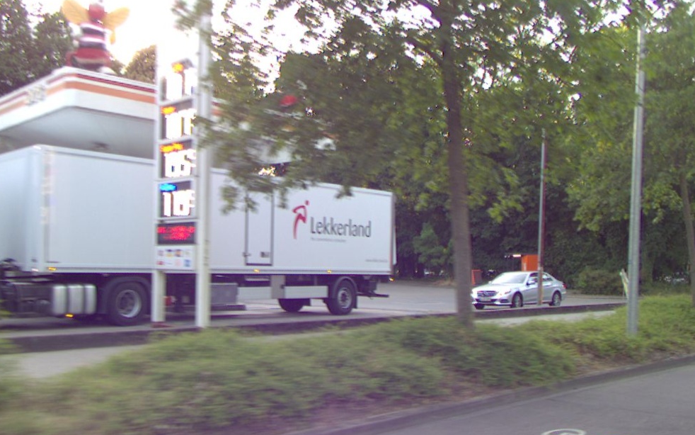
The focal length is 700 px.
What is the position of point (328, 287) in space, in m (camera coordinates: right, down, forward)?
(-0.56, 1.96, 20.46)

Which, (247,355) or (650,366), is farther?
(650,366)

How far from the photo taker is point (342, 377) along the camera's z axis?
7554 mm

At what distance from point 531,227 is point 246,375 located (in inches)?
1762

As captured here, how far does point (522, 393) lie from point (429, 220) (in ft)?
149

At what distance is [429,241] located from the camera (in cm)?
5374

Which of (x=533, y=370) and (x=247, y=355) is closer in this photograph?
(x=247, y=355)

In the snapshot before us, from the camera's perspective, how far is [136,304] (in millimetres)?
15566

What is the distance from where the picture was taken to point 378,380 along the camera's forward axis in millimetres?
7592

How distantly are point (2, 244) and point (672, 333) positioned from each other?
13931 millimetres

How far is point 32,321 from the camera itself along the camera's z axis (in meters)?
15.4

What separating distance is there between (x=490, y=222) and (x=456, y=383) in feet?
144

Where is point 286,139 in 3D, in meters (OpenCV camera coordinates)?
(-0.91, -1.10, 10.44)

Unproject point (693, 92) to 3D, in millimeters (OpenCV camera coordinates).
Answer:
(6973, -2421, 15852)

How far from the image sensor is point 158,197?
52.1 ft

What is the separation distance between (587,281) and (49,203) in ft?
106

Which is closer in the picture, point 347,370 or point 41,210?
point 347,370

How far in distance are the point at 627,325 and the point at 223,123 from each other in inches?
371

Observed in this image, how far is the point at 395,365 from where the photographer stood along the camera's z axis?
787cm

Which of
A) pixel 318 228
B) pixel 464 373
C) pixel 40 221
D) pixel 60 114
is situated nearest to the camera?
pixel 464 373

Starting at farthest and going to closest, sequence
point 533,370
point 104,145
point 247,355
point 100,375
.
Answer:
point 104,145 → point 533,370 → point 247,355 → point 100,375

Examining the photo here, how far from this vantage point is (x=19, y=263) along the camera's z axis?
14222 mm

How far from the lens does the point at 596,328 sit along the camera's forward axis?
12542 mm
